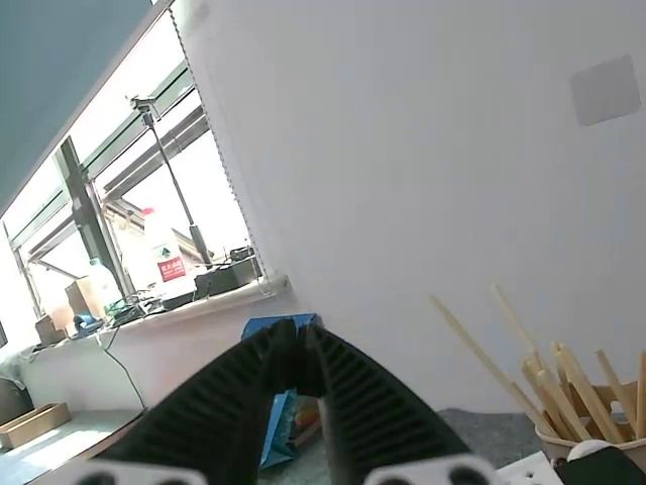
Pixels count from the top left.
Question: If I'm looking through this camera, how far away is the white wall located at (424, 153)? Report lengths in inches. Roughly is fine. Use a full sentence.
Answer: Along the camera's viewing axis, the white wall located at (424, 153) is 23 in out.

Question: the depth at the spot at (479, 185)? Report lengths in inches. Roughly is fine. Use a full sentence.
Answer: The estimated depth of the spot at (479, 185) from the camera is 22 in.

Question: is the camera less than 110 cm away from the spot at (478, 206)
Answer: yes

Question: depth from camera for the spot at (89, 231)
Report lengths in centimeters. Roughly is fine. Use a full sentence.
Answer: Looking through the camera, the spot at (89, 231) is about 148 cm away.

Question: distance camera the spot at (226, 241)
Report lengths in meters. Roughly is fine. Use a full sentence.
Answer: Relative to the camera, the spot at (226, 241) sits at a depth of 1.12 m.

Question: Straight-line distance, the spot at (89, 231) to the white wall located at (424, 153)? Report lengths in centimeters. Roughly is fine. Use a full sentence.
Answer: Measured in 3D, the distance from the spot at (89, 231) to the white wall located at (424, 153) is 127 cm.

